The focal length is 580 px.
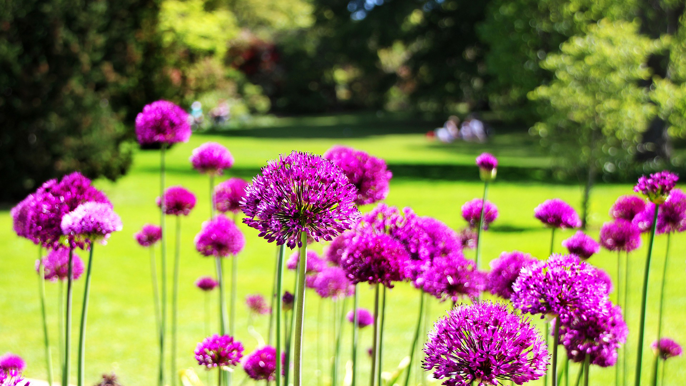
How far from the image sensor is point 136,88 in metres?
16.6

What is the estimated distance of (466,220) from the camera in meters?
2.86

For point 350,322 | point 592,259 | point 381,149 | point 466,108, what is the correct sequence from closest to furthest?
point 350,322 → point 592,259 → point 381,149 → point 466,108

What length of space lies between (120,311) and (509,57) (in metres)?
11.6

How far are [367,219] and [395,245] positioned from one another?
327 mm

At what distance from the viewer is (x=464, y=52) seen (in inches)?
1224

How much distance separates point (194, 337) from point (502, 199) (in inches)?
377

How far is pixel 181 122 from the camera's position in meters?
2.97

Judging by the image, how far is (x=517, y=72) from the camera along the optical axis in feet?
48.3

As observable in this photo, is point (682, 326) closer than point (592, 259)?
Yes

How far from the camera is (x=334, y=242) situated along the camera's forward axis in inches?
110

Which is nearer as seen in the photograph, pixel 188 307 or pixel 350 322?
pixel 350 322

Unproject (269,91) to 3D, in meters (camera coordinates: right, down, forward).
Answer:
(-5.69, -7.88, 45.16)

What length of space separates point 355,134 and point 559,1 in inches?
709

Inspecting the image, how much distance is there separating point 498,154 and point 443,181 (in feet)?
27.6

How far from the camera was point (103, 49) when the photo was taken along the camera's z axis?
1208cm

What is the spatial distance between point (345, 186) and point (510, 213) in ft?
38.3

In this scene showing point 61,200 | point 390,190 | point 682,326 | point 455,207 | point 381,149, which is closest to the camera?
point 61,200

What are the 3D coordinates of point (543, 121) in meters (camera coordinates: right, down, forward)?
(4.69, -1.67, 13.63)

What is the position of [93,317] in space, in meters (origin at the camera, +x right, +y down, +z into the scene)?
(-2.86, 1.42, 6.68)

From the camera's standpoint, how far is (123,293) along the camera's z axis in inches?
295

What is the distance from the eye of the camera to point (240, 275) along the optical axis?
8.38 m

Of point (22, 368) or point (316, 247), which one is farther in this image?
point (316, 247)
